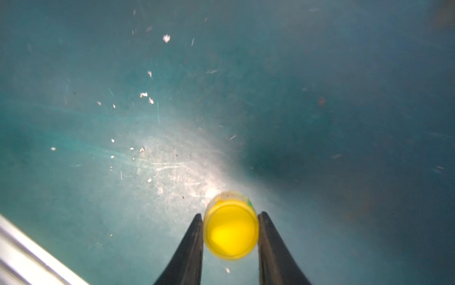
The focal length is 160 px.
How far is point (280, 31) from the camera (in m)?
0.160
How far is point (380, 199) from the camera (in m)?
0.153
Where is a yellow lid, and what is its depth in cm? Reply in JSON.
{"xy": [231, 223], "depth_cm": 8.6}
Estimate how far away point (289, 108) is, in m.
0.160
